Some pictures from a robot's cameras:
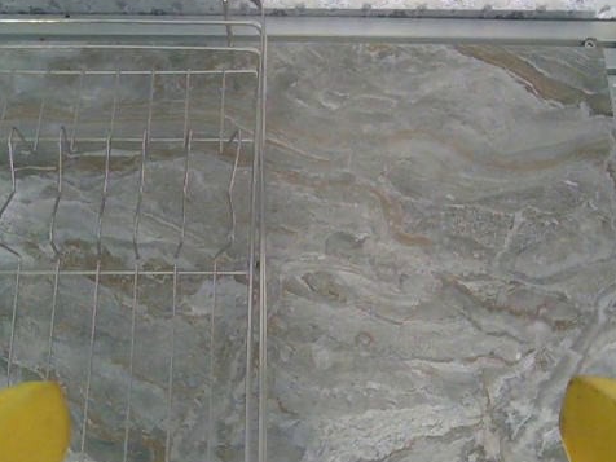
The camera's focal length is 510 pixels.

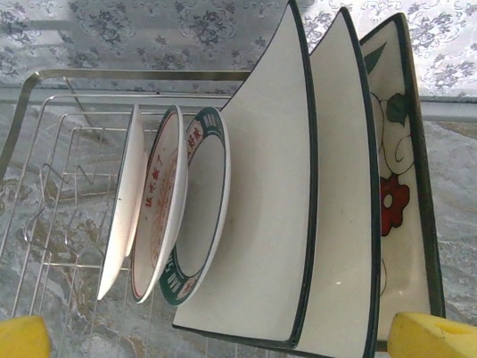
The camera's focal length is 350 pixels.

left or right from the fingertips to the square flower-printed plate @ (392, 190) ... Right.
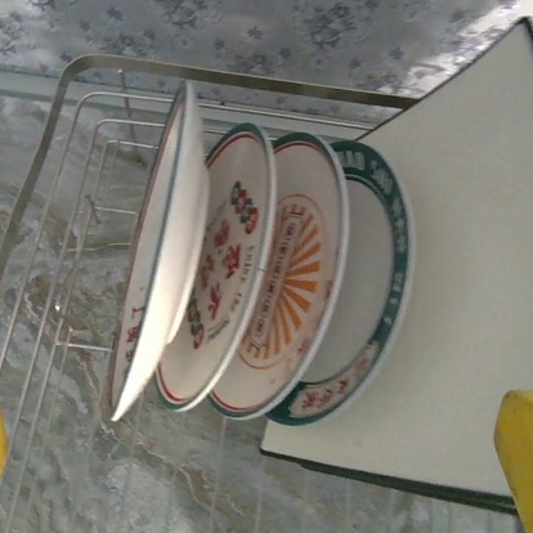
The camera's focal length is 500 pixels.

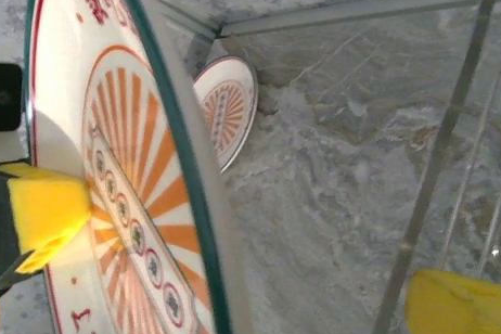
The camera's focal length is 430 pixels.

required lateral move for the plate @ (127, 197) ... Left.
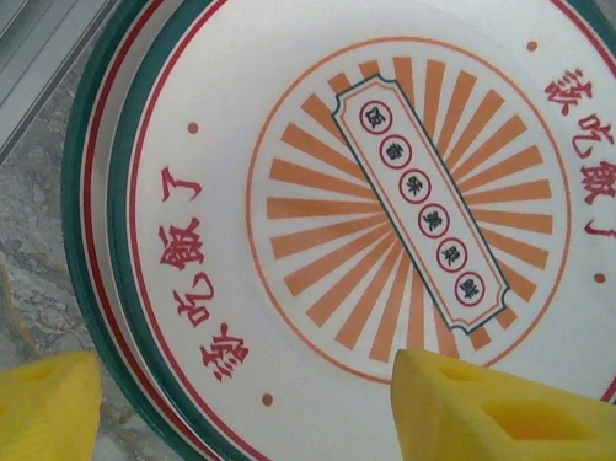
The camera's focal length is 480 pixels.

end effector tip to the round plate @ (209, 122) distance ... 7.5 centimeters.
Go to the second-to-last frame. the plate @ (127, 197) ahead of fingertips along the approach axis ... 5.0 centimeters.
